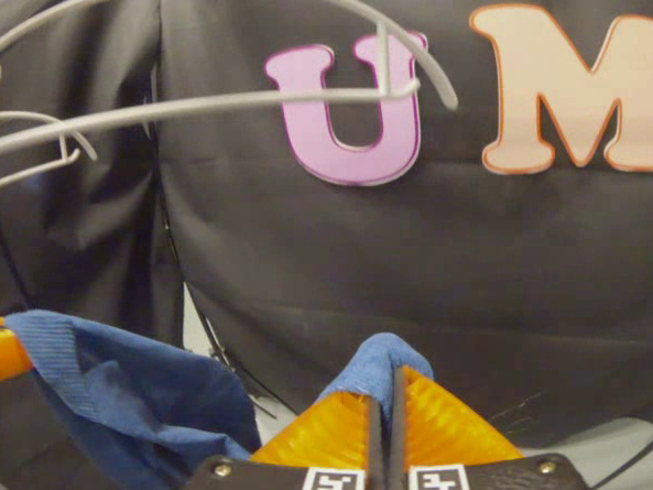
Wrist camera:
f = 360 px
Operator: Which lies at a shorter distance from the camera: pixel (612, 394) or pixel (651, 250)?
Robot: pixel (651, 250)
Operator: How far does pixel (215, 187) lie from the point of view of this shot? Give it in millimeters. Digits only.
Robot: 737
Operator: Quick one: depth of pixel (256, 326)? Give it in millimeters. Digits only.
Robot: 891
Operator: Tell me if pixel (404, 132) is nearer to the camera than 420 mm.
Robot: no
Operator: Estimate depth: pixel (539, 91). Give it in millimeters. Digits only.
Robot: 394
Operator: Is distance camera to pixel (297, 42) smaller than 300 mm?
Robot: no
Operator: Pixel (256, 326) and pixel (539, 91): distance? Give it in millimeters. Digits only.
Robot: 858
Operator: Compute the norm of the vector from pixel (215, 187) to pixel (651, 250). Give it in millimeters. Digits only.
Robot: 879
